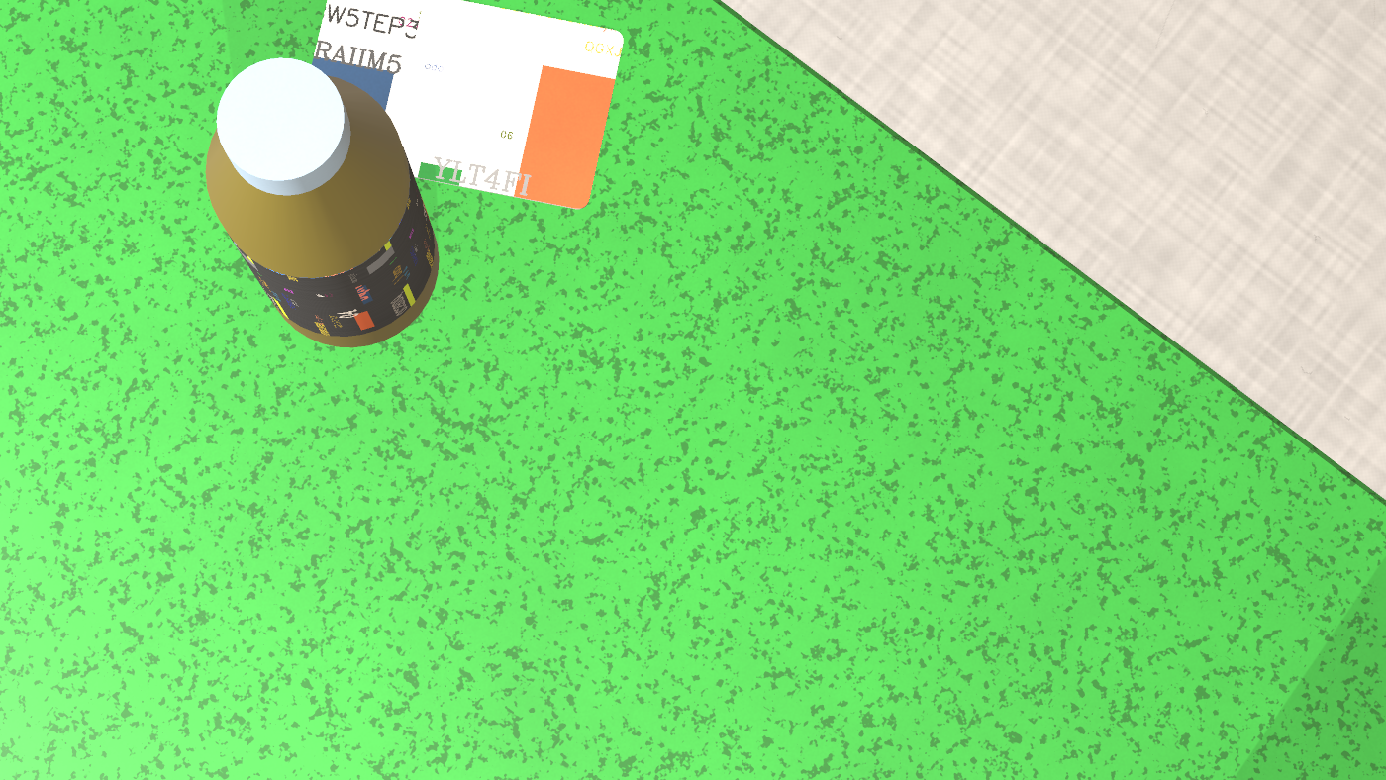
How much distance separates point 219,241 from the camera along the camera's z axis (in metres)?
0.809

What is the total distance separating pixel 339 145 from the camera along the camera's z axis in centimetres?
67.2

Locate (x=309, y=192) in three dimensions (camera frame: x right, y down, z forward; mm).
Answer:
(-92, -47, 686)

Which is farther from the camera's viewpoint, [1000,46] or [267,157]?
[1000,46]

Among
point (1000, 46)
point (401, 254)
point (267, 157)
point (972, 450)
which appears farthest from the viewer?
point (1000, 46)

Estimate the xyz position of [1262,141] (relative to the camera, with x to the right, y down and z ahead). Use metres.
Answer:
(0.299, -0.131, 1.503)

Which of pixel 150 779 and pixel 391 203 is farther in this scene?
pixel 150 779

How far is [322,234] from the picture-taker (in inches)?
27.54

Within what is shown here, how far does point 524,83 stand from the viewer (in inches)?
32.17

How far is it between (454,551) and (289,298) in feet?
0.292

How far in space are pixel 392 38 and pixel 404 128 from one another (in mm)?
27

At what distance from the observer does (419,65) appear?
818 millimetres

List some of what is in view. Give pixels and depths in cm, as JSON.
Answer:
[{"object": "card", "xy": [481, 90], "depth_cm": 81.7}]

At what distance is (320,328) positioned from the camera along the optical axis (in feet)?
2.561

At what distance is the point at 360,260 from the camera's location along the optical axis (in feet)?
2.361

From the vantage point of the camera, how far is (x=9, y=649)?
78.6cm

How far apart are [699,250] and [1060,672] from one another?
15.5 centimetres

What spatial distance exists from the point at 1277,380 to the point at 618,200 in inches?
29.21
